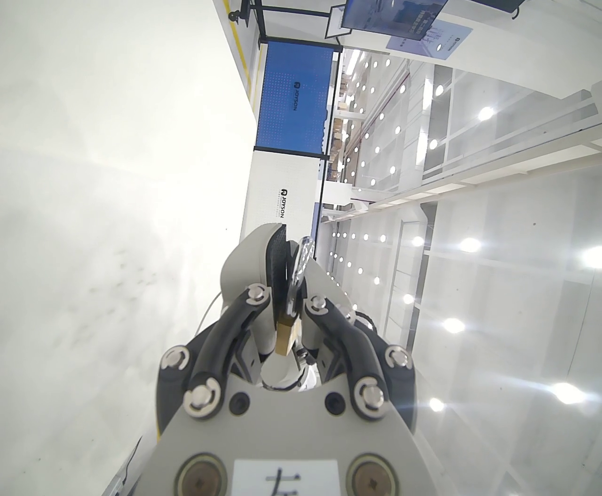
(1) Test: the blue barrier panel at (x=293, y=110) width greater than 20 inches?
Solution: Yep
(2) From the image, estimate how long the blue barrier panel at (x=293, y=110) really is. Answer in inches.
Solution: 52 inches
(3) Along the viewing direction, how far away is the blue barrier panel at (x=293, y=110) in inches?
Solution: 114 inches
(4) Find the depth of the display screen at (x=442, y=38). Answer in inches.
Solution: 82 inches
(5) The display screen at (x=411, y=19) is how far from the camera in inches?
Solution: 70 inches
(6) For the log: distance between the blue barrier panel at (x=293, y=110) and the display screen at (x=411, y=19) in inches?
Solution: 60 inches
